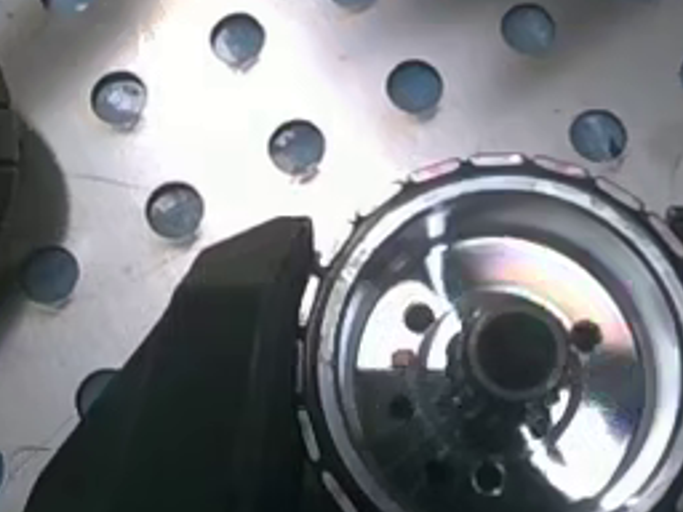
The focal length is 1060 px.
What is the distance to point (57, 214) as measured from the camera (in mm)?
115

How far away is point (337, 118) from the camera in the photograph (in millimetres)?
115

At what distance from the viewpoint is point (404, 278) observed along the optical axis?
0.318ft

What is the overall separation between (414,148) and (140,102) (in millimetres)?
31

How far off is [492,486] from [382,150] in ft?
0.127

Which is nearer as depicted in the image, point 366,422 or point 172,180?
point 366,422

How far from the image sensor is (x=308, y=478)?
0.102 metres

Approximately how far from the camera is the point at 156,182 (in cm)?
11.5

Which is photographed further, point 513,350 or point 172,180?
point 172,180

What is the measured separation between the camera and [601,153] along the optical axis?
0.111m

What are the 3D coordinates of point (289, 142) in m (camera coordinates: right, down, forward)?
(-0.005, -0.012, 0.115)

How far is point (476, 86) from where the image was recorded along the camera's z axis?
114mm

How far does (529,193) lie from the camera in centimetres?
9.7

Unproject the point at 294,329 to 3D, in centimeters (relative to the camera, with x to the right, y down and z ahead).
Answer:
(-0.4, 0.7, 9.9)

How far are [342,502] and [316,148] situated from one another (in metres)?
0.039

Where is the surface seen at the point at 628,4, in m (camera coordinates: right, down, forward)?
(0.033, -0.028, 0.115)

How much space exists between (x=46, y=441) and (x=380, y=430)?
0.037 metres

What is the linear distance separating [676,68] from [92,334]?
69 mm

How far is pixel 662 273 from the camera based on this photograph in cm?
9.4

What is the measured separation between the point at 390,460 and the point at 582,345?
2.0cm
